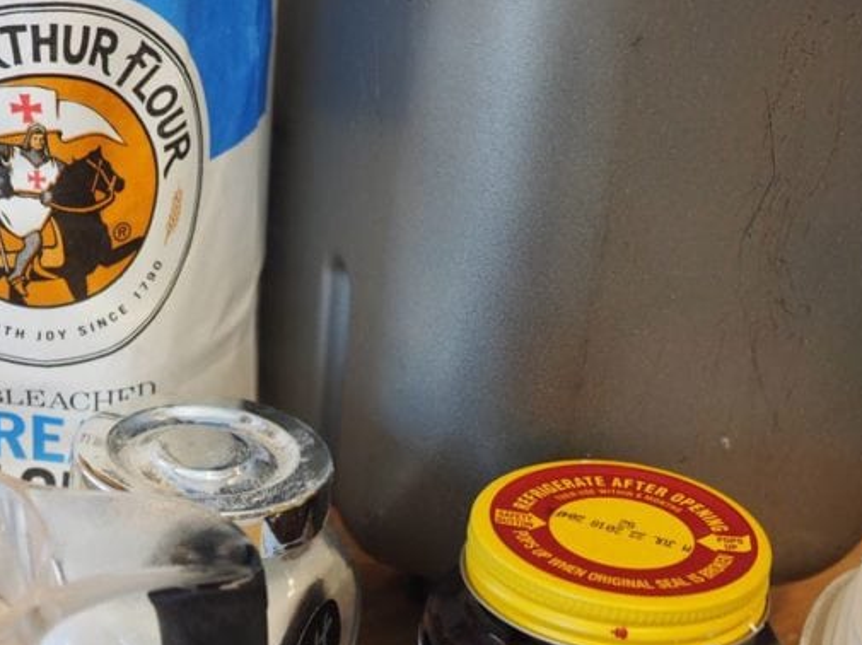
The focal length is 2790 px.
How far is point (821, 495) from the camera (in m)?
0.551
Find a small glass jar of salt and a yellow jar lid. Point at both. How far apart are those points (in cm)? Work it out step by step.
Small glass jar of salt: at (123, 632), depth ≈ 50.7 cm
Yellow jar lid: at (615, 560), depth ≈ 48.1 cm
Gap in the image plane ≈ 8.6 cm
Depth gap = 50.7 - 48.1 = 2.6 cm
Distance = √(gap in the image plane² + depth gap²) = √(8.6² + 2.6²) = 9.0 cm
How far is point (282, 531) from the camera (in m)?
0.500
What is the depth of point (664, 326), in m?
0.522
